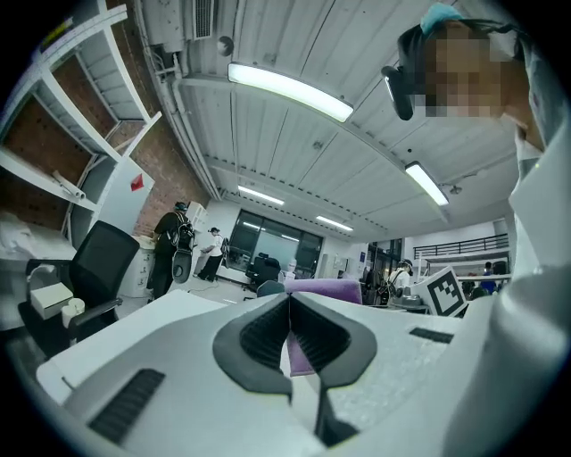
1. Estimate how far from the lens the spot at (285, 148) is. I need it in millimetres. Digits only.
2126
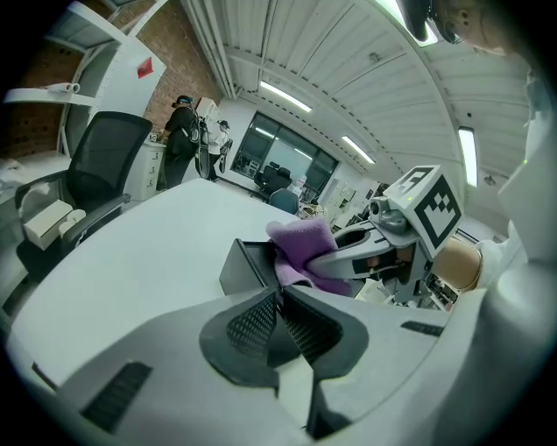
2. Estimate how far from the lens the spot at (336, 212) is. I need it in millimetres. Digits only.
4931
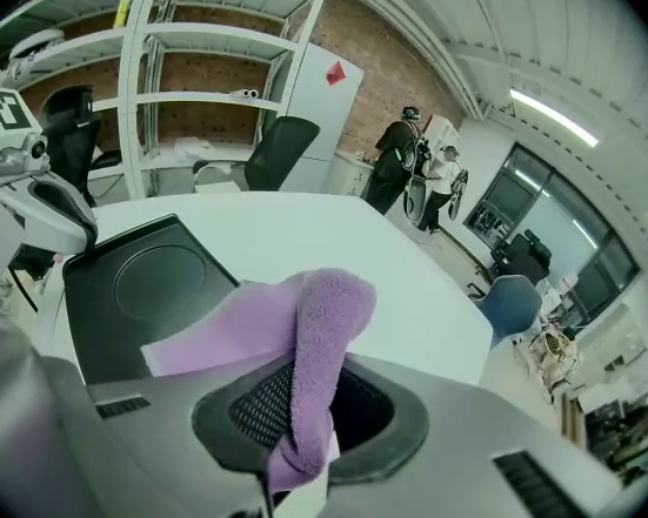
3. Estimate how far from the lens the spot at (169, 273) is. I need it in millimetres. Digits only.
122
